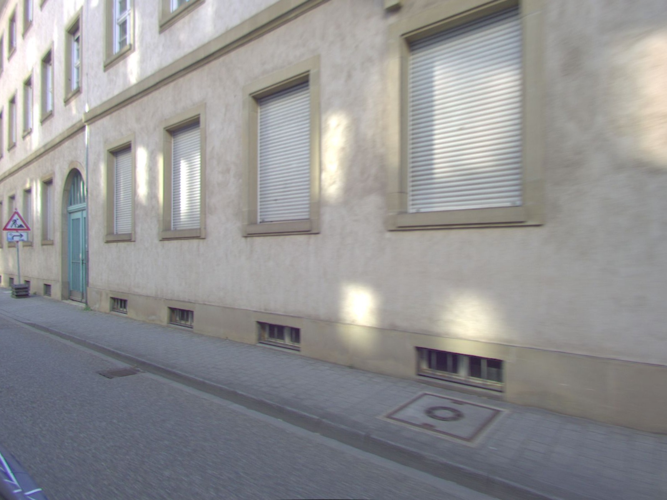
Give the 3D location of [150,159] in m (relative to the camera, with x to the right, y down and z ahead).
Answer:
(-3.88, -1.87, 8.78)

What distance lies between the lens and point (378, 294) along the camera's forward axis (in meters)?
5.02

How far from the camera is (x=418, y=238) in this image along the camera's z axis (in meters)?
4.70

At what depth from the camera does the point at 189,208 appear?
809cm

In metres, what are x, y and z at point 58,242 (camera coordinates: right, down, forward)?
(-8.81, -0.22, 13.24)

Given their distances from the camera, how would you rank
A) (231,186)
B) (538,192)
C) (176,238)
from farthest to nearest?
(176,238) → (231,186) → (538,192)

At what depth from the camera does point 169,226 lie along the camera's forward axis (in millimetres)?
8450

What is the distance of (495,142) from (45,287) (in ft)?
51.9

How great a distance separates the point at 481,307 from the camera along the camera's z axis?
167 inches

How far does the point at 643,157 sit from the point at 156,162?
8108mm

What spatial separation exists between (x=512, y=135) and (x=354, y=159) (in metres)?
1.88

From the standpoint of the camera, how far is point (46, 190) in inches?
580

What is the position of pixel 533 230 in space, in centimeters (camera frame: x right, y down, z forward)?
(191, -18, 398)

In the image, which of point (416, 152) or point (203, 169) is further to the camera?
point (203, 169)

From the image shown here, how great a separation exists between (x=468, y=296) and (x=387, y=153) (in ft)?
6.12

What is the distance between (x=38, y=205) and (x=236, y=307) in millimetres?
12505

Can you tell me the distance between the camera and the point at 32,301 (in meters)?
13.8

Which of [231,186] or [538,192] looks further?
[231,186]

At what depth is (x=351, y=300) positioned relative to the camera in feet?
17.3

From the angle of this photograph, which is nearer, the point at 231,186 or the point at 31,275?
the point at 231,186

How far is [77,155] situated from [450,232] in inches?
457

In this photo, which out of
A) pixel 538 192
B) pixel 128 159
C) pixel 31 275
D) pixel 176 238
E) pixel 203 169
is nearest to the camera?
pixel 538 192

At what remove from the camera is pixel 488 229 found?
13.9 feet
